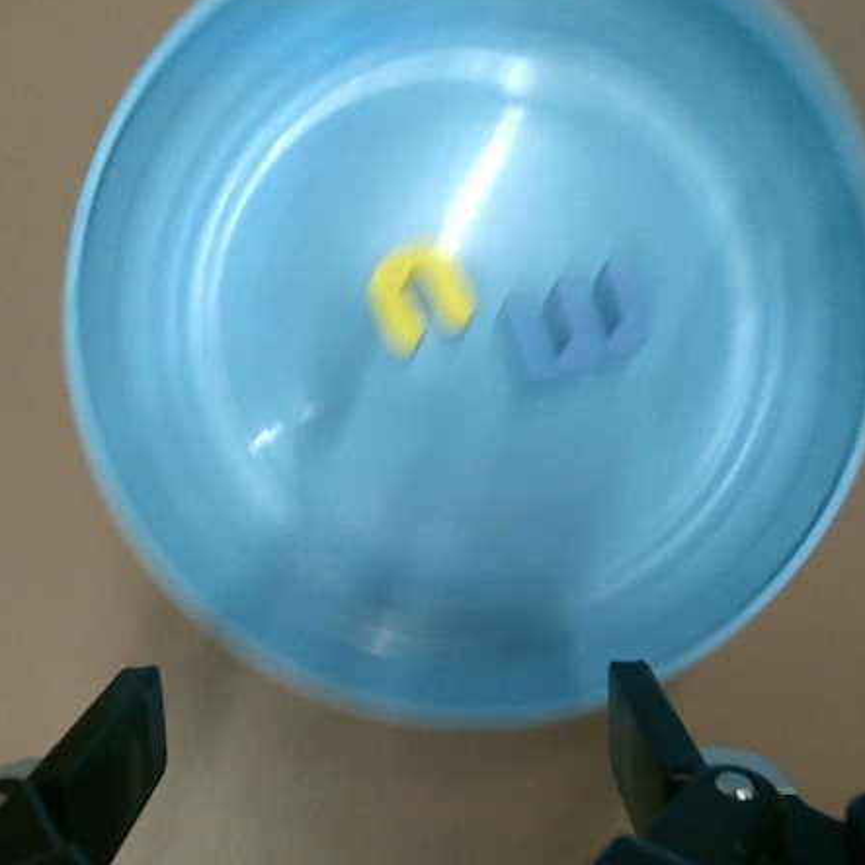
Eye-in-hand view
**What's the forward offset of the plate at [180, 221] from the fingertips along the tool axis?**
4.3 cm

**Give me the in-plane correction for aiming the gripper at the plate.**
5.5 cm to the left, then 10.1 cm up

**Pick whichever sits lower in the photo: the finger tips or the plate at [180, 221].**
the finger tips

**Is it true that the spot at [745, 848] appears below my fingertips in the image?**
yes

